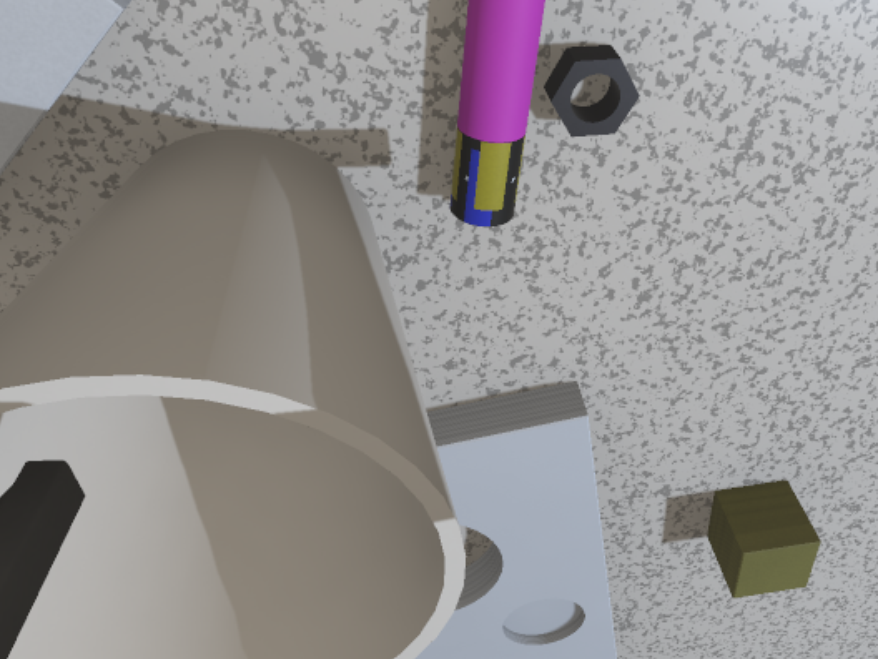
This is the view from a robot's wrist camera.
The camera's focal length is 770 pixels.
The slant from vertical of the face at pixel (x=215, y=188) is 8 deg.
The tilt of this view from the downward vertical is 39 deg.
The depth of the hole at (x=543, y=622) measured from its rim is 0.4 cm.
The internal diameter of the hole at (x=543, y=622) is 2.9 cm.
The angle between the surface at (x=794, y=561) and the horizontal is 0 deg.
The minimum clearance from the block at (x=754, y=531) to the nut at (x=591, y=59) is 14.2 cm.
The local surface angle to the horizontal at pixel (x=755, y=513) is 90 deg.
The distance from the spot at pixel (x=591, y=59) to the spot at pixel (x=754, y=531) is 16.2 cm.
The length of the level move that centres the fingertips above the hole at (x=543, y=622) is 17.0 cm.
